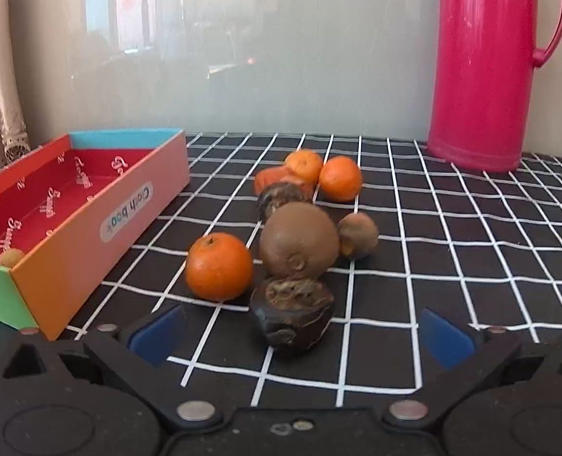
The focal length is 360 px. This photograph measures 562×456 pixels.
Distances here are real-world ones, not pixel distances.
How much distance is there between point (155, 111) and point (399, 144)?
399 mm

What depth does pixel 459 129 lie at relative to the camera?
38.1 centimetres

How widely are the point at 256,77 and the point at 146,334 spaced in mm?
483

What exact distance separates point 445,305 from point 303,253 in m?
0.094

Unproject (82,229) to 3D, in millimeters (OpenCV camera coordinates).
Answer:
(-127, 1, 206)

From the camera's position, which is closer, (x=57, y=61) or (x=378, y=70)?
(x=378, y=70)

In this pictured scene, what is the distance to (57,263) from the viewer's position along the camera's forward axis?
18.4 centimetres

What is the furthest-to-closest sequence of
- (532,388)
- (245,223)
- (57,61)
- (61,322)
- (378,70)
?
1. (57,61)
2. (378,70)
3. (245,223)
4. (61,322)
5. (532,388)

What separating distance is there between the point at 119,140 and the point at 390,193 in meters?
0.292

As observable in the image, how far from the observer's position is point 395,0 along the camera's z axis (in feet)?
1.338

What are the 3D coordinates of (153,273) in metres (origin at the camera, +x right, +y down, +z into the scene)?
(-0.090, 0.032, 0.240)

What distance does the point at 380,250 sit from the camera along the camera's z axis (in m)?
0.255

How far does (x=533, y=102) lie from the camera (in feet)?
1.388

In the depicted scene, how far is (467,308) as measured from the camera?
0.645 ft

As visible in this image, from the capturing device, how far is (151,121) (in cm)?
57.5

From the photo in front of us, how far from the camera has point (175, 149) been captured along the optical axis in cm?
32.5

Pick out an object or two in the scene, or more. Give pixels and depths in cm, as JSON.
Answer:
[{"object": "dark wrinkled fruit", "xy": [291, 316], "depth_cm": 17.2}, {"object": "brown round fruit", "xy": [299, 243], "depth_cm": 20.8}, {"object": "tall pink thermos", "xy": [486, 35], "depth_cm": 31.2}]

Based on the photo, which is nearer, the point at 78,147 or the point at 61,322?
the point at 61,322
